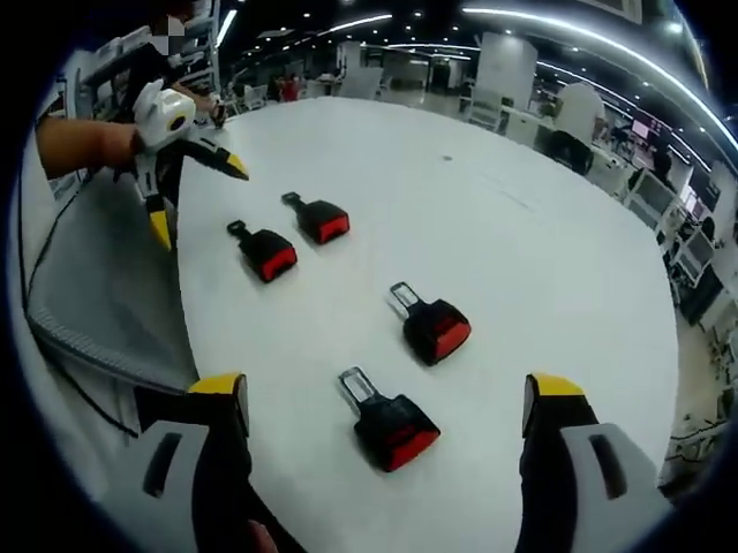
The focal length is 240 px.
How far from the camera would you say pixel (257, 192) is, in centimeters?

43.6 centimeters

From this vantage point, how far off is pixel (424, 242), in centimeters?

36.9 centimeters

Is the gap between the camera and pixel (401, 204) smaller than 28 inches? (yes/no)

yes

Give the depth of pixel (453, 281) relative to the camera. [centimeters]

31.2 centimeters

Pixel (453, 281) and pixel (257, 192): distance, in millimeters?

406 millimeters

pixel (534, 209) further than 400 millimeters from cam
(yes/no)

yes

